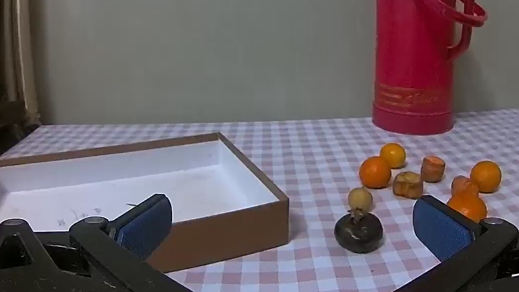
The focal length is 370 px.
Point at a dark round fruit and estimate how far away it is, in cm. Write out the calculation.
Position in the image: (360, 237)
Opposite edges: (334, 234), (383, 232)
Span in the image = √((383 - 334)² + (234 - 232)²) = 49 px
Actual span ≈ 4.2 cm
Distance = focal length × actual span / span in the image = 370 × 4.2 / 49 = 31.7 cm
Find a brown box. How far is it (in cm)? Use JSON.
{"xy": [215, 190], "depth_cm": 42.0}
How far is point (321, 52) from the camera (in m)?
0.719
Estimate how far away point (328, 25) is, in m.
0.707
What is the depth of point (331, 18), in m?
0.704
